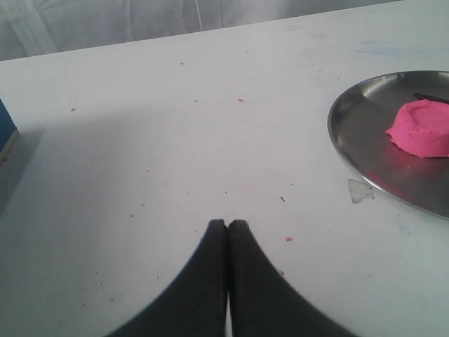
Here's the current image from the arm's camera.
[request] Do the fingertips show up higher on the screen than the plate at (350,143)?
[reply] No
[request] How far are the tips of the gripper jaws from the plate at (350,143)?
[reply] Approximately 11.6in
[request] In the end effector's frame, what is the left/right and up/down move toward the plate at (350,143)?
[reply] Right 5.4in, then down 2.0in
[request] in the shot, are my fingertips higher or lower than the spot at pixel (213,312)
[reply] Higher
